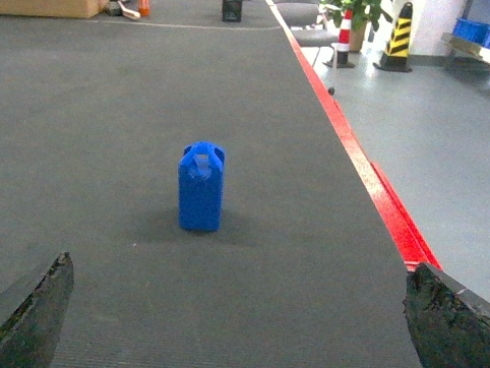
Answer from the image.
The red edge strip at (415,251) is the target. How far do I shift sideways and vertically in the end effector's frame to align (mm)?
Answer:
right by 214 and down by 217
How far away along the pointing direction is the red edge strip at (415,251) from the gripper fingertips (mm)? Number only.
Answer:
265
